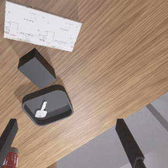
Determine the left-right offset of the tray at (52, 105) from the fingertips. (in millimetres) Return JSON. Count right as positive.
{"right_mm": -38}
How far from the camera would you say the tray is, in millimetres? Return JSON.
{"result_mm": 342}
In the wrist camera, up or down from the end effector centerline, how far is the block at (37, 68), in millimetres? Return JSON. Positive means up.
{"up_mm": 18}
Determine the left-right offset of the key from the fingertips. (in millimetres) Return JSON. Count right as positive.
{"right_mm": -66}
Relative to my fingertips, how far to the side is the block at (37, 68), in millimetres? Return JSON. Count right as positive.
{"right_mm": -53}
In your own frame, how far and which ways do you need to move to touch the box at (39, 26), in millimetres? Return JSON. Use signs: + is right and up and forward.
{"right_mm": -43, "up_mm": 88, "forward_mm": 114}
Forward distance along the gripper's pointing direction, fingertips to the block at (37, 68), in millimetres? Return JSON.
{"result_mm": 112}
